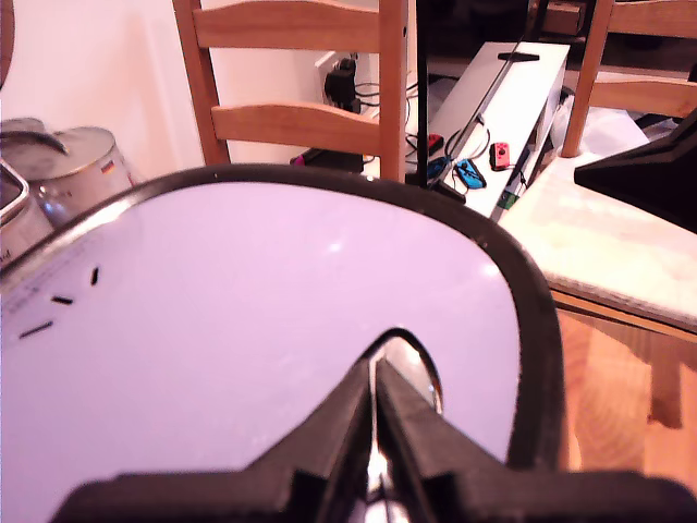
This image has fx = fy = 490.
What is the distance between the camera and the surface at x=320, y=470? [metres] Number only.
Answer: 0.079
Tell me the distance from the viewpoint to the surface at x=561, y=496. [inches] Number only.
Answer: 2.1
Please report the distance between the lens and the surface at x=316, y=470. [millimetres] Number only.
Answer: 79
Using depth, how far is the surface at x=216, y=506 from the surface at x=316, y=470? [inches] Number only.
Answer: 1.1
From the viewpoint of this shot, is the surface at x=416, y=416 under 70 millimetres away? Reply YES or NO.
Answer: NO.
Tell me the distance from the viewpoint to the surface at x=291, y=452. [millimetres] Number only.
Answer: 85
